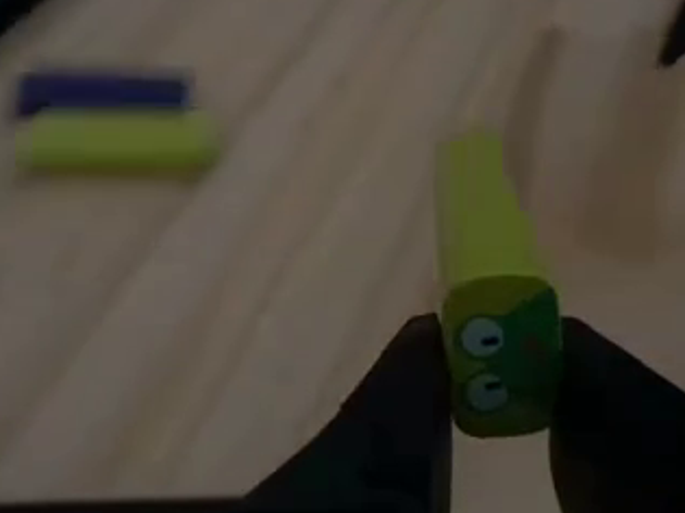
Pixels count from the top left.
- Distance from the yellow-green block at (494, 272) to point (55, 401) (inches)? A rough figure will do. Say it as you would aloud.
- nine inches
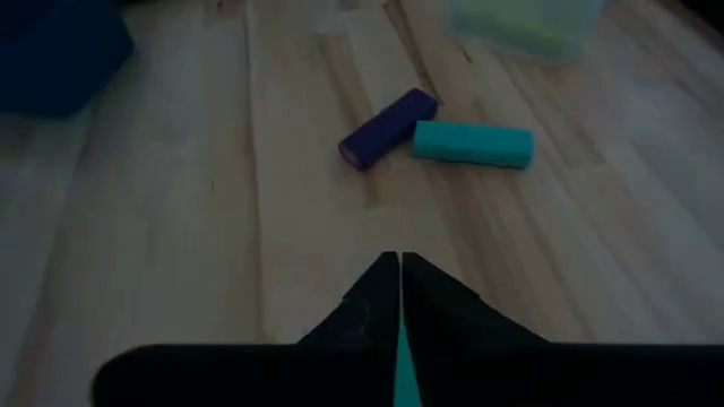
- Distance from the purple block at (388, 128) to point (28, 137) (inches)? A rough figure will do. Say it as you would aloud.
- twelve inches
